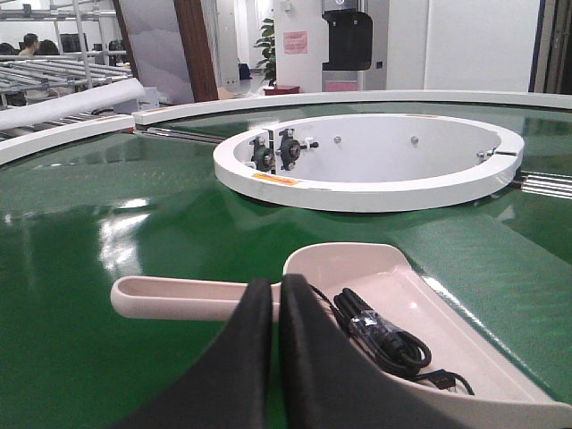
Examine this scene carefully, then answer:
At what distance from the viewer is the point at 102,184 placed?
32.45 inches

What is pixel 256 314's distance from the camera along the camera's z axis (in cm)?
10.1

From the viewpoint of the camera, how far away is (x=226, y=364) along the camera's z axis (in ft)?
0.267

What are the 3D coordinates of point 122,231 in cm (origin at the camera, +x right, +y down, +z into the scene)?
(-20.8, 5.0, 61.1)

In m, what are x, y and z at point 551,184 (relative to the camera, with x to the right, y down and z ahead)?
(0.448, -0.017, 0.714)

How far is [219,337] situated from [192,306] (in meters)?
0.209

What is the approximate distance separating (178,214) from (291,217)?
17.2 cm

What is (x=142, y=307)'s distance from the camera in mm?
284

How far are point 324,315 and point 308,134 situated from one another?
105.5 cm

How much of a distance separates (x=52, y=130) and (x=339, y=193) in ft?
2.827

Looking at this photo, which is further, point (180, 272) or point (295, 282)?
point (180, 272)

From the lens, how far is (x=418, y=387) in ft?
0.828

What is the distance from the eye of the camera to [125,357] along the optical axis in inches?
14.41

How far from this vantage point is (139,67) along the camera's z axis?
217.9cm

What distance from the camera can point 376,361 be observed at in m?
0.334

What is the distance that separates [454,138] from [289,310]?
1022 mm

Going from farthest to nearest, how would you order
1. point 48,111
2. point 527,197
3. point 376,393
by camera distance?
point 48,111 → point 527,197 → point 376,393

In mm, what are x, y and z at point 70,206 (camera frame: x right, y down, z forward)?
(-329, 17, 718)

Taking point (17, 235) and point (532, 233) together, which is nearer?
point (532, 233)

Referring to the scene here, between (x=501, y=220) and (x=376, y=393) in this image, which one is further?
(x=501, y=220)

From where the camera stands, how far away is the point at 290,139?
1090mm

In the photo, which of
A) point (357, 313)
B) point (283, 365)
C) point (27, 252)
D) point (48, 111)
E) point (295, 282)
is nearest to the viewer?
point (283, 365)

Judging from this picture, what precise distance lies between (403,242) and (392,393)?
0.486 m
